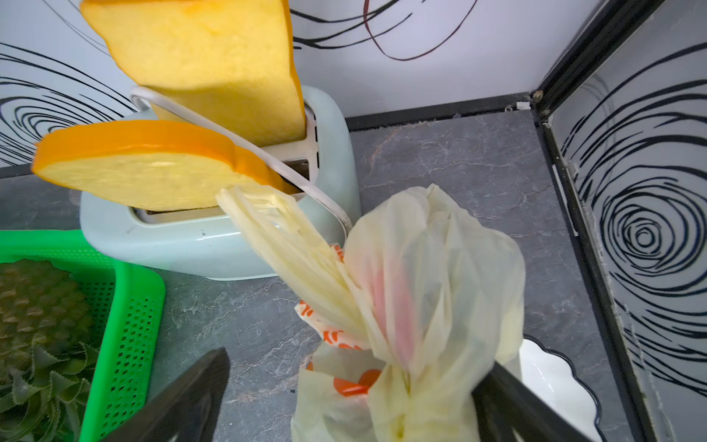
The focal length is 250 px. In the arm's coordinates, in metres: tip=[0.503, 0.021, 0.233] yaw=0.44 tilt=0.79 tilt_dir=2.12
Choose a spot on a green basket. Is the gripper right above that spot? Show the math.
Green basket: at (123, 289)
Going straight down, the gripper lands at: (367, 324)
Error right in the picture ≈ -0.235 m
Error up in the picture ≈ 0.032 m
Picture right, in the arm's axes = (cos(yaw), sin(yaw)) = (cos(0.44), sin(0.44)) = (0.905, 0.426)
Picture up, in the arm's axes = (-sin(yaw), cos(yaw)) = (-0.426, 0.905)
Move = error right × picture right + error up × picture up = -0.235 × (0.905, 0.426) + 0.032 × (-0.426, 0.905) = (-0.226, -0.071) m
Target = tip + move = (0.503, 0.021) + (-0.226, -0.071) = (0.277, -0.050) m
Distance to move = √((-0.226)² + (-0.071)²) = 0.237 m
Lined up (within 0.02 m)? 0.237 ≥ 0.02, so no
